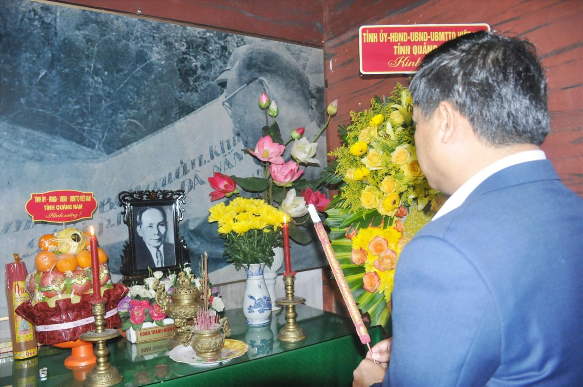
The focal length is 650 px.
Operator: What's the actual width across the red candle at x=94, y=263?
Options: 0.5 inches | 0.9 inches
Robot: 0.9 inches
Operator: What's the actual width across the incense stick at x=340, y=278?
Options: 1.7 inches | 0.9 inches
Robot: 0.9 inches
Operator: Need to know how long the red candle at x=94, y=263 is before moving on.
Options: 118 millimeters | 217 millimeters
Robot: 217 millimeters
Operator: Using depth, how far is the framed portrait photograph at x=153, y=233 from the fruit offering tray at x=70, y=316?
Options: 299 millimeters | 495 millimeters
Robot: 495 millimeters
